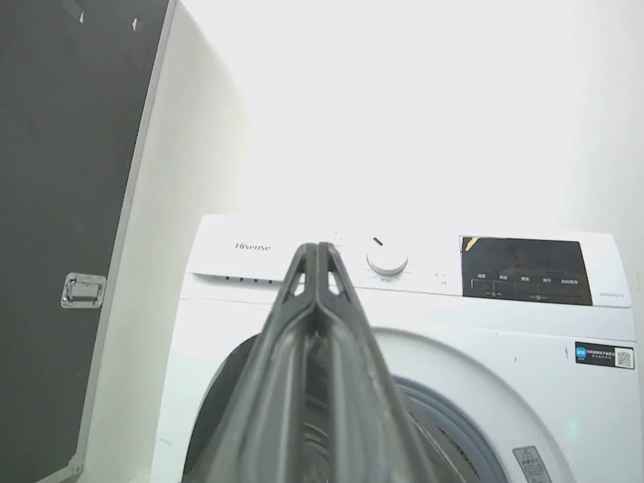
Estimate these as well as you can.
Input: Please estimate how far the surface at x=450, y=396 lies from the surface at x=437, y=390. (in inches)
Output: From the surface at x=450, y=396 to the surface at x=437, y=390 it is 0.7 inches.
Input: Give me the depth of the surface at x=450, y=396. (in inches)
Output: The range from the camera to the surface at x=450, y=396 is 16.0 inches.
Input: How far from the camera would you say the surface at x=604, y=445 is in inches?
Output: From where the picture was taken, the surface at x=604, y=445 is about 14.0 inches away.
Input: Give me the range from the camera to the surface at x=591, y=384. (in inches)
Output: Looking through the camera, the surface at x=591, y=384 is about 14.4 inches away.
